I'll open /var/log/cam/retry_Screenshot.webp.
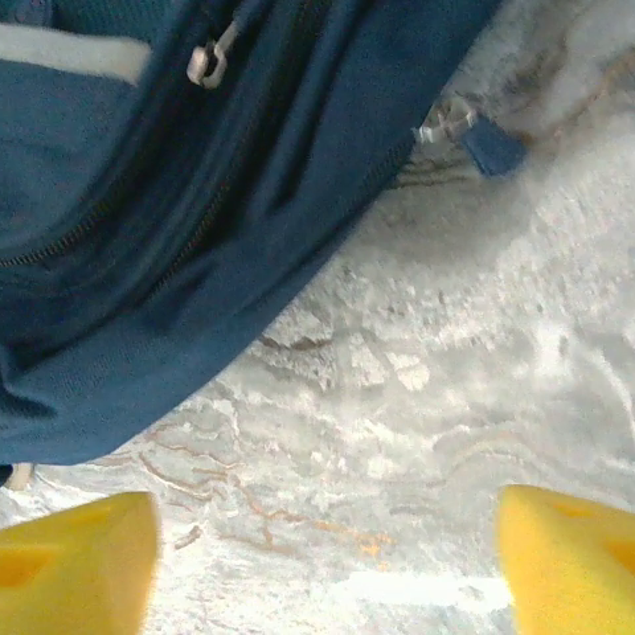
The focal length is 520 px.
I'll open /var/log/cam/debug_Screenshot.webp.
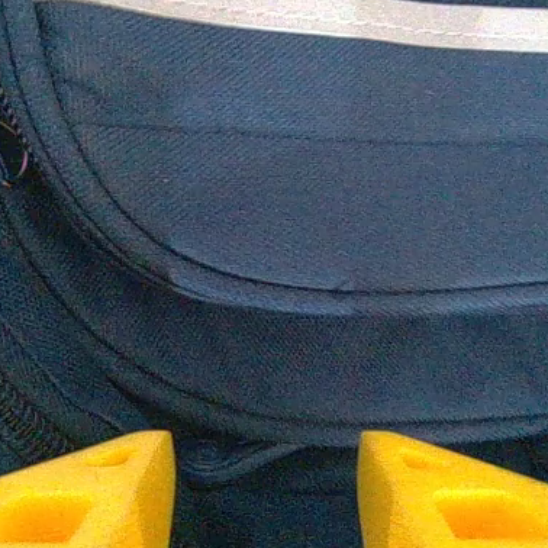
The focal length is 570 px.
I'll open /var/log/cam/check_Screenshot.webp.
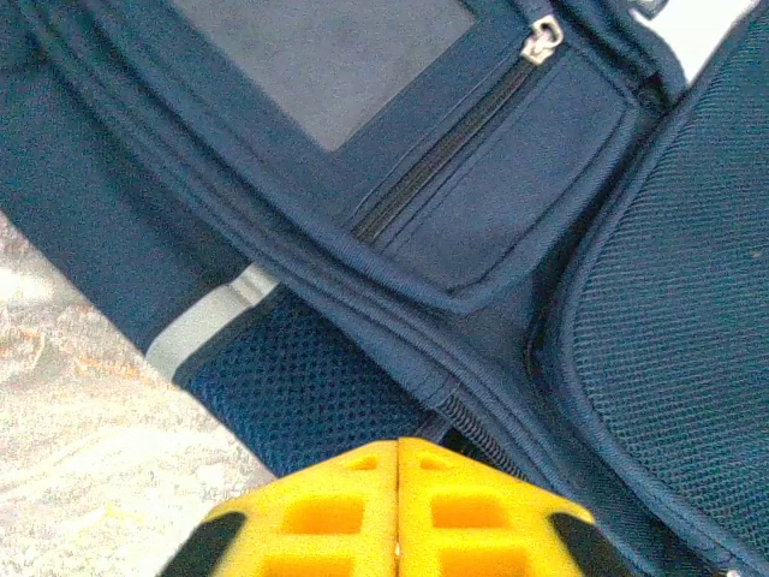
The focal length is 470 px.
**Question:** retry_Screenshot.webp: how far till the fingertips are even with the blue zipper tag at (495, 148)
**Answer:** about 9.1 cm

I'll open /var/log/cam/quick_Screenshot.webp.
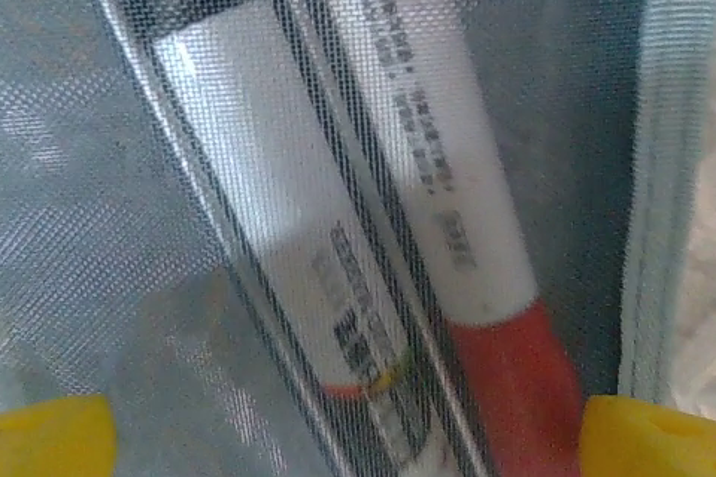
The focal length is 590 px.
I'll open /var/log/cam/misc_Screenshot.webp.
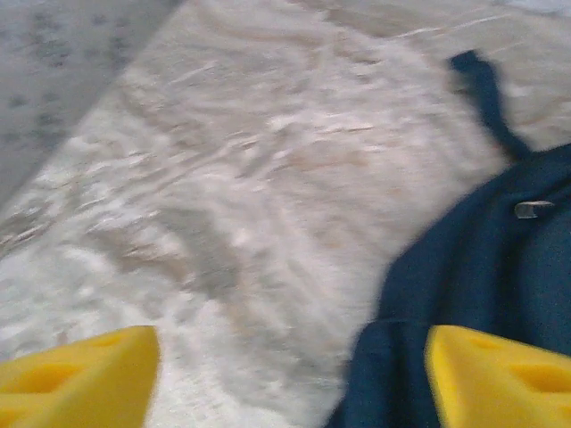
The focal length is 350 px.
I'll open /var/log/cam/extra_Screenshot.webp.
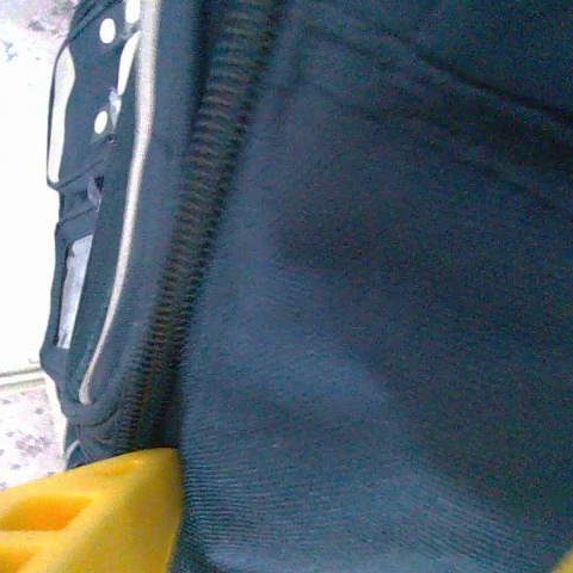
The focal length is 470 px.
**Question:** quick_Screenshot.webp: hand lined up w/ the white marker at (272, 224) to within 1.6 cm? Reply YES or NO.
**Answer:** NO

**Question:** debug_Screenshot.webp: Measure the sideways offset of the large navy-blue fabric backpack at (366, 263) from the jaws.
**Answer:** 2.1 cm to the right

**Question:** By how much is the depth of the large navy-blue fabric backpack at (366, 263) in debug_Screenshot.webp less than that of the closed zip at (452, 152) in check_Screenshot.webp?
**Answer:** 3.0 cm

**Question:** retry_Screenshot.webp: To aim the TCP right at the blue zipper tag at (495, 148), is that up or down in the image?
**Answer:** up

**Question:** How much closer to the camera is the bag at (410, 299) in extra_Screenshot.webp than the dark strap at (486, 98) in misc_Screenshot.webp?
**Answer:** 22.8 cm

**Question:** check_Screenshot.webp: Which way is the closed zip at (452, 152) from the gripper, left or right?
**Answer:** right

